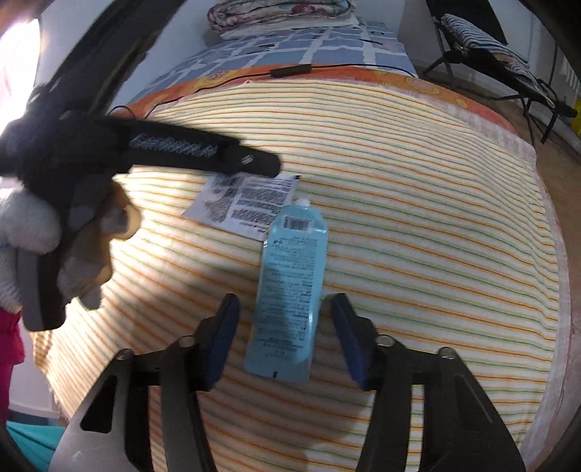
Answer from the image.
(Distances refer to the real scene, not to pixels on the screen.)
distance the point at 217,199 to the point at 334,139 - 11.2 centimetres
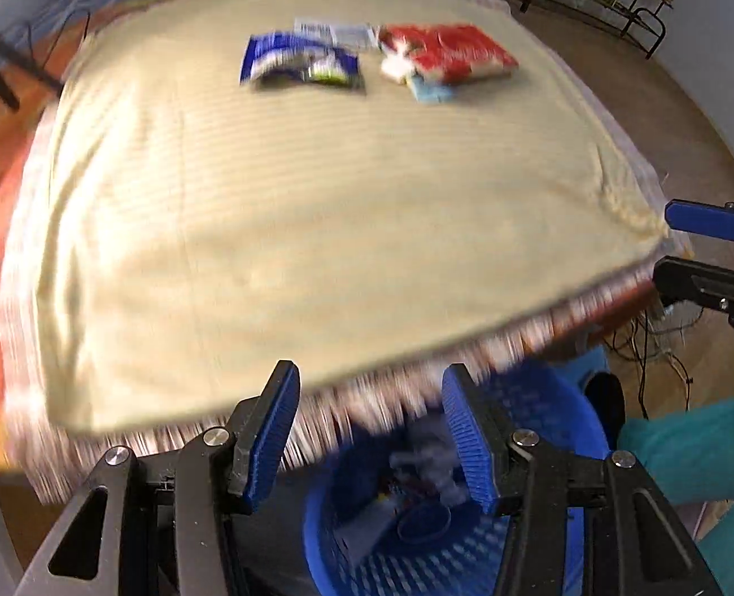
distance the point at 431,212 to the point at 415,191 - 1.7 centimetres
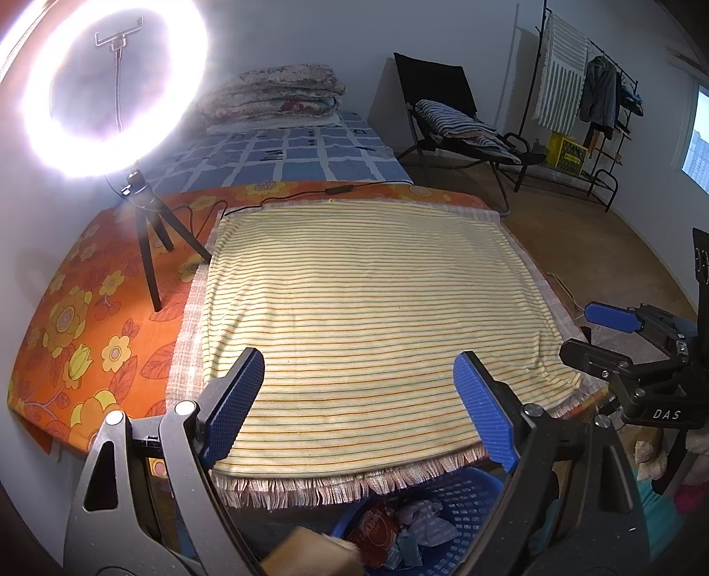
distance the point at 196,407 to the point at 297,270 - 34.8 centimetres
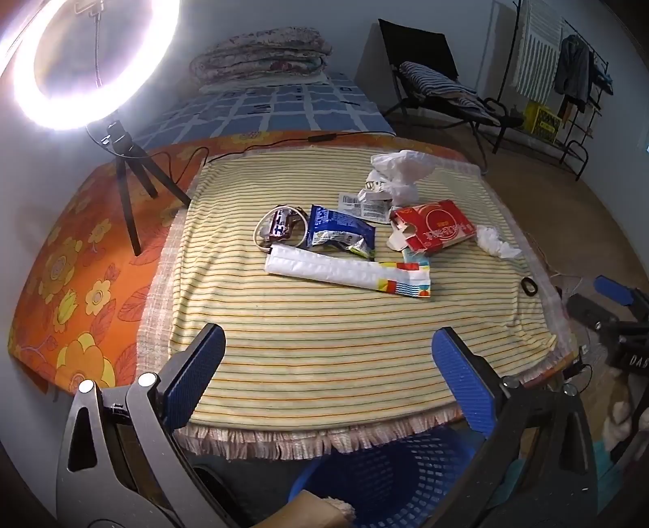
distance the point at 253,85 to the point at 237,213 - 107.1 centimetres
